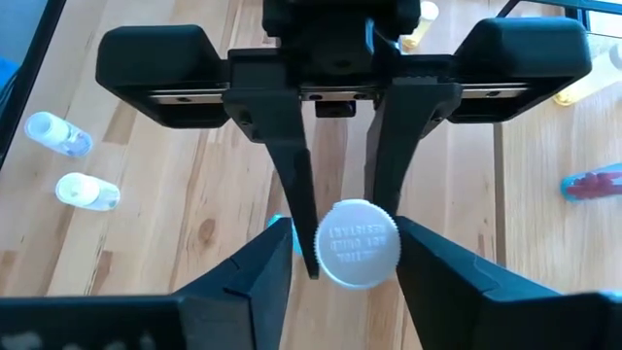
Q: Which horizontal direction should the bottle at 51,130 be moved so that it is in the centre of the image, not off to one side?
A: Right
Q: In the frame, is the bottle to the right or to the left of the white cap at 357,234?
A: Left
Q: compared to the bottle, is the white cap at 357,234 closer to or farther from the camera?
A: Closer
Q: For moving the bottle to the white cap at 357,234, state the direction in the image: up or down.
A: Down
